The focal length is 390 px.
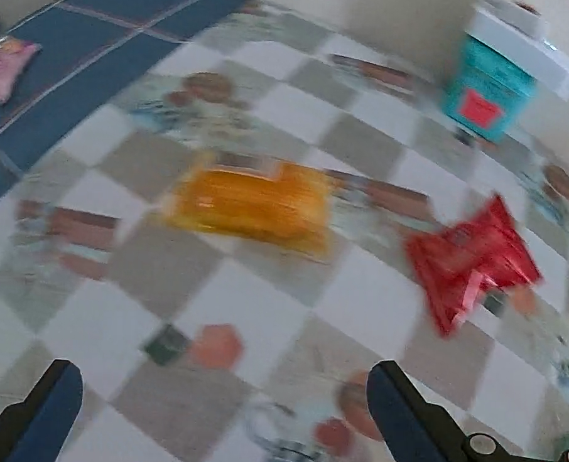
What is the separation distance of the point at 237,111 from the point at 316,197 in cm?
13.5

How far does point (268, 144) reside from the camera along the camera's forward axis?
309 mm

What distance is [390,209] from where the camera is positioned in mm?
292

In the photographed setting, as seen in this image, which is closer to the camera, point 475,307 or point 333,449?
point 333,449

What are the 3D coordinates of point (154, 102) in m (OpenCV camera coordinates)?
(-0.113, -0.118, 0.320)

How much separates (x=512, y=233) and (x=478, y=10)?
0.686ft

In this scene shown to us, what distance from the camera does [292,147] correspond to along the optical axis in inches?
12.23

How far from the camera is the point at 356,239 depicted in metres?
0.274

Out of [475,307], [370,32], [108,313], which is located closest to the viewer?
[108,313]

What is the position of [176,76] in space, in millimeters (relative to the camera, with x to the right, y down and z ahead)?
(-99, -151, 342)

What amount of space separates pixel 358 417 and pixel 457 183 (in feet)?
0.715

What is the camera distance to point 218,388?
0.208m

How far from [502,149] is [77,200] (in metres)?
0.407

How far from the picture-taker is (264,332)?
0.230 m

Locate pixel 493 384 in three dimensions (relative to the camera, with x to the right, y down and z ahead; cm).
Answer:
(15.4, 10.4, 23.2)

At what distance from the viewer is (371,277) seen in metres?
0.260

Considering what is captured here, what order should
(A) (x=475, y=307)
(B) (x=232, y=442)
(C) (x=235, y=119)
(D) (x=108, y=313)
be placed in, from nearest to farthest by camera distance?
(B) (x=232, y=442)
(D) (x=108, y=313)
(A) (x=475, y=307)
(C) (x=235, y=119)

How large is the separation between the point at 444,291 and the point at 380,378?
16.6 centimetres

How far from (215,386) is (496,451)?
0.565 feet

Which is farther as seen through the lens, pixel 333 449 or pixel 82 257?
pixel 82 257

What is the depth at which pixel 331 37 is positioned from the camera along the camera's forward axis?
1.335 feet

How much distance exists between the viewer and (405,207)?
0.296 metres

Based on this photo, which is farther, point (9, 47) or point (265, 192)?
point (9, 47)
